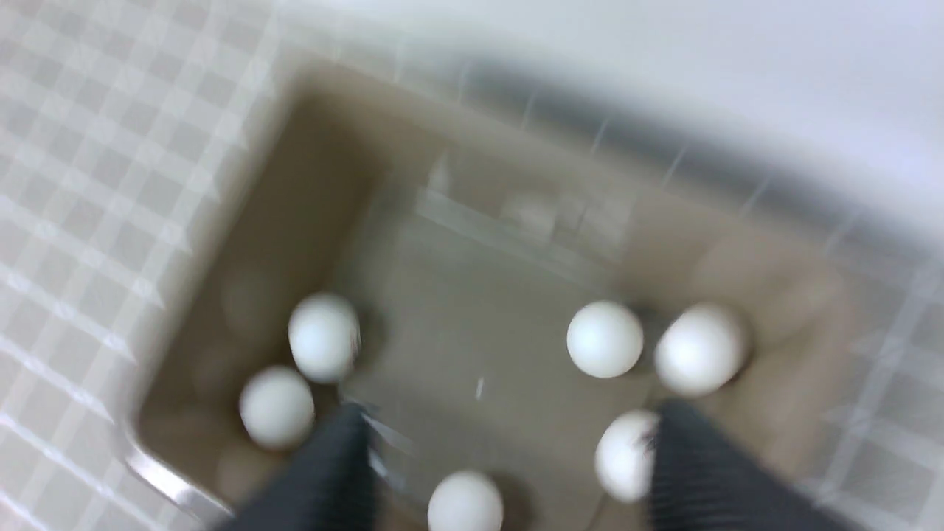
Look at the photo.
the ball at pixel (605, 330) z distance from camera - 0.346 m
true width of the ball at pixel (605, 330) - 0.040 m
